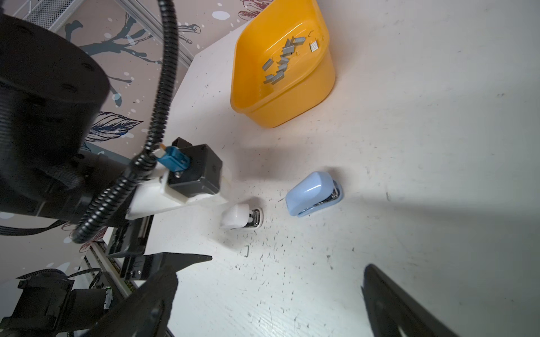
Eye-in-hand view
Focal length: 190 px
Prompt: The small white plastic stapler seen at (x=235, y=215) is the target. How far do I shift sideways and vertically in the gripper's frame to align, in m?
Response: left by 0.041 m / down by 0.075 m

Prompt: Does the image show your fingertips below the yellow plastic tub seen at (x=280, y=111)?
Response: yes

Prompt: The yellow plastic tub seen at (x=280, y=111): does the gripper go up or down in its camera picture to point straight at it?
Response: up

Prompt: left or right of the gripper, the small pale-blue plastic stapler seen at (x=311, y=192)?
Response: right

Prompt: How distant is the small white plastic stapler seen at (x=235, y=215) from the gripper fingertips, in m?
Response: 0.153 m

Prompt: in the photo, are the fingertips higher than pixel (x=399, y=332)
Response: yes

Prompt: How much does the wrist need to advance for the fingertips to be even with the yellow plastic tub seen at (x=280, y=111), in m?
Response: 0.218 m

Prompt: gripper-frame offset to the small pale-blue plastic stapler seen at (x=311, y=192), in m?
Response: right by 0.044 m / down by 0.022 m / forward by 0.098 m

